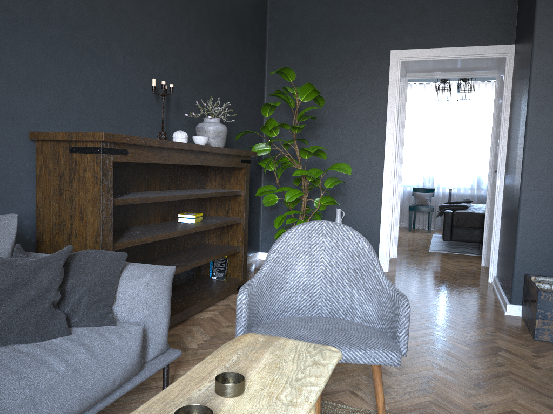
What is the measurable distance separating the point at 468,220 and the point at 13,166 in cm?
568

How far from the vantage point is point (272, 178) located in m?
5.40

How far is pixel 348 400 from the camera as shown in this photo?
7.08 feet

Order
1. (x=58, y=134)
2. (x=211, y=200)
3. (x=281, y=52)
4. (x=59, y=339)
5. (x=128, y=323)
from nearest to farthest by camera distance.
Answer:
(x=59, y=339), (x=128, y=323), (x=58, y=134), (x=211, y=200), (x=281, y=52)

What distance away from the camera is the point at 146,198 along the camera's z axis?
106 inches

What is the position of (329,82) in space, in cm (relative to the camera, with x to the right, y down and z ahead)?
(57, -141, 510)

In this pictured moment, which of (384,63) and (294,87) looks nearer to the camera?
(294,87)

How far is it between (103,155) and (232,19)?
2.70m

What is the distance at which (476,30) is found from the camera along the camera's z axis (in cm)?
460

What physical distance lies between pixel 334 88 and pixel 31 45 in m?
3.32

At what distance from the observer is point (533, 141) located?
3.50 meters

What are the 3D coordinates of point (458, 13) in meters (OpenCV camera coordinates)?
(1.76, -1.95, 4.64)

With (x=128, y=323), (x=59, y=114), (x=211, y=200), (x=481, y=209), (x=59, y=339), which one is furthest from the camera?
(x=481, y=209)

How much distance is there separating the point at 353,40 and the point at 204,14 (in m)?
1.73

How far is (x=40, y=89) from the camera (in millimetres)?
2439

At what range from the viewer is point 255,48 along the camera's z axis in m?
5.03

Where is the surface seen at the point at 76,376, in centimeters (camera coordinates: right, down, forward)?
(-63, 51, 151)

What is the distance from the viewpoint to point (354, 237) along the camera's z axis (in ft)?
6.63

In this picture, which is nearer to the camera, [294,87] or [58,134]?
[58,134]

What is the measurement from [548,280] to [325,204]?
1.73 metres

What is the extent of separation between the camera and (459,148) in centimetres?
894

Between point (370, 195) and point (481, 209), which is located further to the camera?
point (481, 209)

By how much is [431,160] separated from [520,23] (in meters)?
5.04
